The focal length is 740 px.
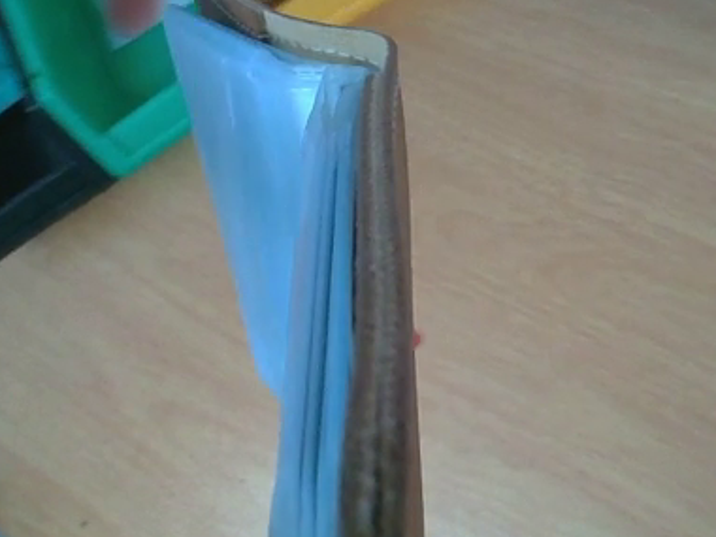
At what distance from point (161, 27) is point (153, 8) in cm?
1.5

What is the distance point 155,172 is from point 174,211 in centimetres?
3.1

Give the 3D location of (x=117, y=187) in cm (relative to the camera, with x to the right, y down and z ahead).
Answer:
(-16.4, -5.5, 50.6)

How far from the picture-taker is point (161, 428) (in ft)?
1.56

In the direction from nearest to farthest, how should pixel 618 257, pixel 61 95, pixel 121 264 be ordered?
1. pixel 618 257
2. pixel 61 95
3. pixel 121 264

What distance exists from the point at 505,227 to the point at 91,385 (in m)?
0.29

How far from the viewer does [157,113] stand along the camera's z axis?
1.469 ft

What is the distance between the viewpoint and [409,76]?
444 millimetres

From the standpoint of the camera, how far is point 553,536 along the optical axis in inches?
15.35

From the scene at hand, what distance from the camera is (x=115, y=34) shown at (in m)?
0.51

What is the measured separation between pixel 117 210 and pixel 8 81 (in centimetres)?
12.6

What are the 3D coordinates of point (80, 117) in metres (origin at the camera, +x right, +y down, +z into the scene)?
(-0.166, -0.090, 0.445)

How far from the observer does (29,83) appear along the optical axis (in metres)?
0.44

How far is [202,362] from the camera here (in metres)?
0.47

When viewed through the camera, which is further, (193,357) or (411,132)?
(193,357)

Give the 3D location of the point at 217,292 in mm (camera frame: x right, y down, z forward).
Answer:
(-90, 16, 472)

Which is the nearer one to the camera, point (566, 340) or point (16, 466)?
point (566, 340)

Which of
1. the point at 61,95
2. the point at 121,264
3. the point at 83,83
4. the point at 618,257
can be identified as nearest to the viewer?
the point at 618,257

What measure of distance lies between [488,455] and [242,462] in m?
0.15

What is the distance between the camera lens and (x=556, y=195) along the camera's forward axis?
1.341 ft

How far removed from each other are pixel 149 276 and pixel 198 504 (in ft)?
0.50

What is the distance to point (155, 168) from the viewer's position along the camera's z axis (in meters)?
0.50

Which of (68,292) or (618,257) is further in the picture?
(68,292)
